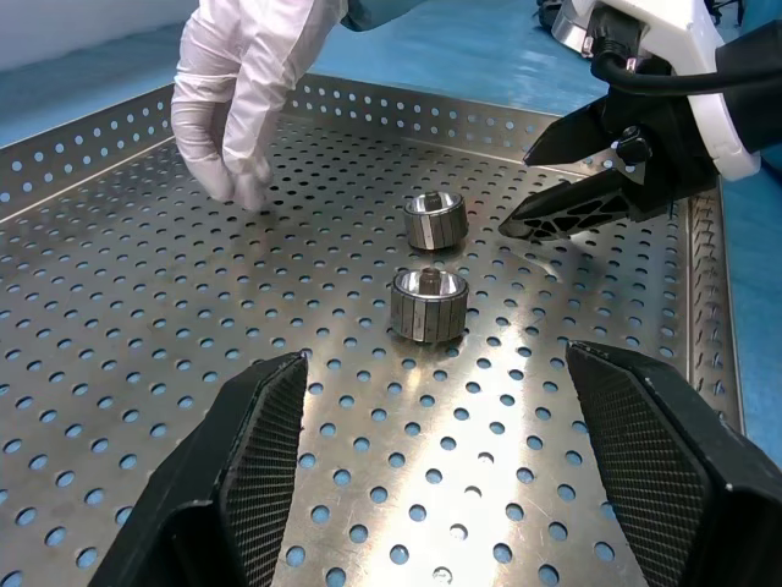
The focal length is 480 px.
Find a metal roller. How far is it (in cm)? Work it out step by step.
Position in the image: (428, 296)
Edges: (391, 305), (466, 305)
Size in pixels = 466 - 391 = 75 px
True size ≈ 3.5 cm
Distance from the camera = focal length · true size / size in pixels = 480 · 3.5 / 75 = 22.4 cm
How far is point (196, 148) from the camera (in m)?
0.280
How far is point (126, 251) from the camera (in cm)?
27.9
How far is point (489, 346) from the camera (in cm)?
23.2
